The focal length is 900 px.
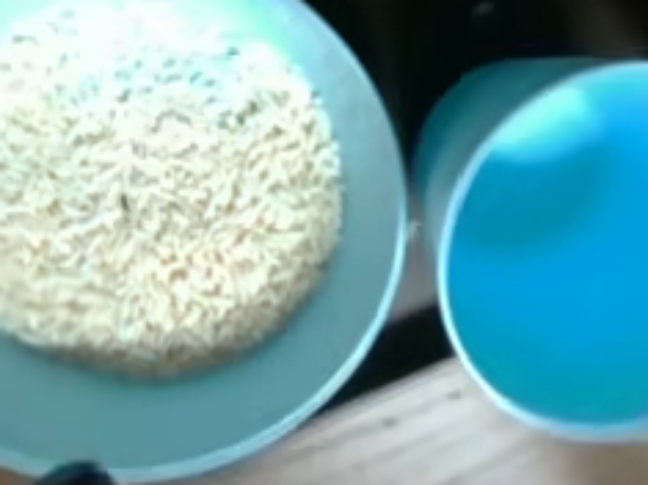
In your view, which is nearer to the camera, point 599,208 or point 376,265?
point 376,265

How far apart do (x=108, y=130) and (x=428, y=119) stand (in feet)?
0.258

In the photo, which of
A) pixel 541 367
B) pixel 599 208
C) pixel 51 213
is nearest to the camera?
pixel 541 367

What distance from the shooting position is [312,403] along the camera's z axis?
21.1 cm

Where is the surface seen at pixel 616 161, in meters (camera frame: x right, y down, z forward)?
(0.080, -0.022, 0.236)

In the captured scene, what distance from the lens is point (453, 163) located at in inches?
7.01

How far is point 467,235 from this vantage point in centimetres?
24.7

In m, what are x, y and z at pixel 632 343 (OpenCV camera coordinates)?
(0.071, 0.023, 0.200)

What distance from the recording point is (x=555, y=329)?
21.3 cm

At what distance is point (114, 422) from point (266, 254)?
54 millimetres

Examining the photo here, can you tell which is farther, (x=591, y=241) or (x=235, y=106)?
(x=591, y=241)

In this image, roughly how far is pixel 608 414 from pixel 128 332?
0.386 feet

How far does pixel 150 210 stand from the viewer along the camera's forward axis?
22.1cm

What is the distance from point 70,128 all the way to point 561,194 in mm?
128

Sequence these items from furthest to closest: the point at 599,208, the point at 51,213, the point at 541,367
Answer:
1. the point at 599,208
2. the point at 51,213
3. the point at 541,367

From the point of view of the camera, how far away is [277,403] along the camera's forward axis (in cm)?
21.8

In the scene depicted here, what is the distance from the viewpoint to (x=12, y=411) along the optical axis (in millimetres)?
221

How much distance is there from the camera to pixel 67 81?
0.690ft

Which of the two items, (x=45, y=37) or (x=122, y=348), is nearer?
(x=45, y=37)

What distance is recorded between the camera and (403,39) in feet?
0.761

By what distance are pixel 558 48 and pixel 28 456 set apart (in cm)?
16.5

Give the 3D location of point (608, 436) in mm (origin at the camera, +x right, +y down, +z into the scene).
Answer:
(58, 39, 177)
